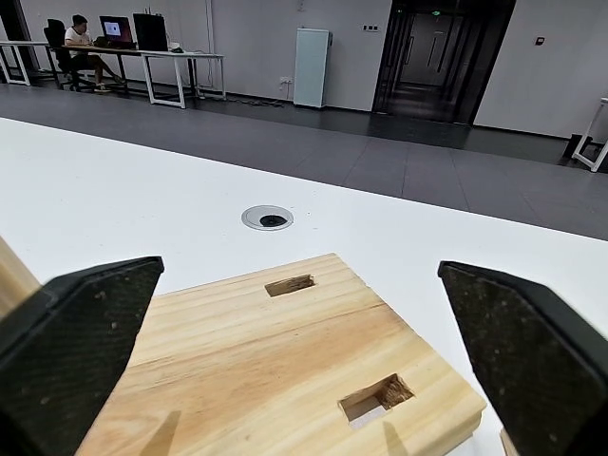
estimated depth of pixel (114, 295) (centimeters): 7.4
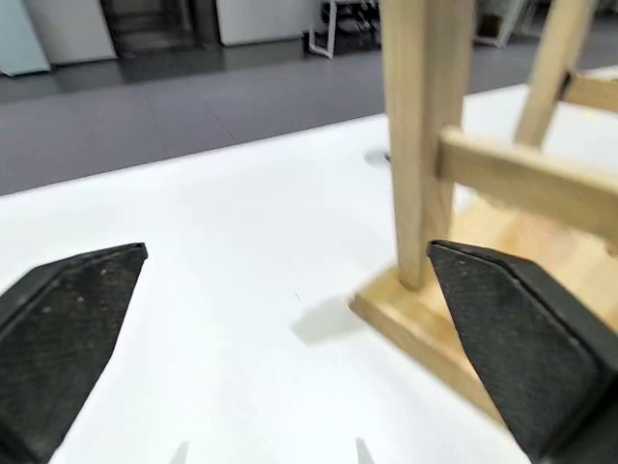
estimated depth of pixel (308, 268) (centimeters): 25.7
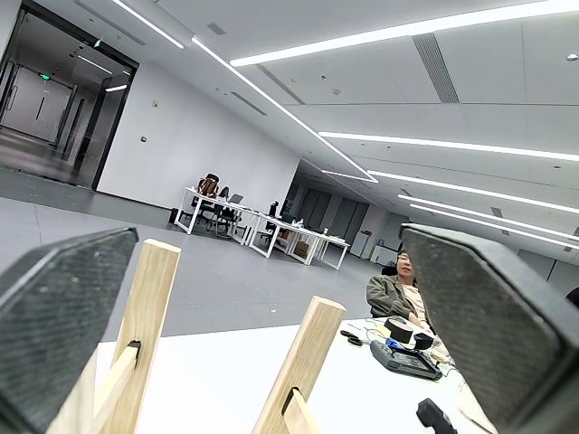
estimated depth of pixel (403, 229) (centimeters): 9.3
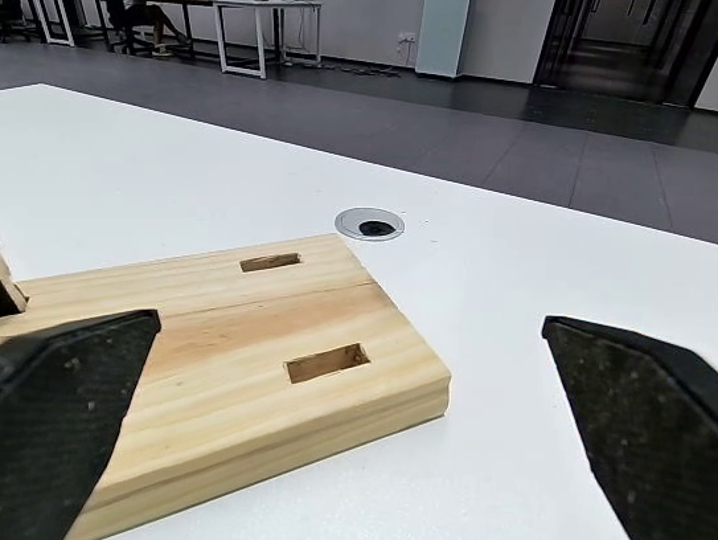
estimated depth of pixel (419, 434) (centimeters): 17.1
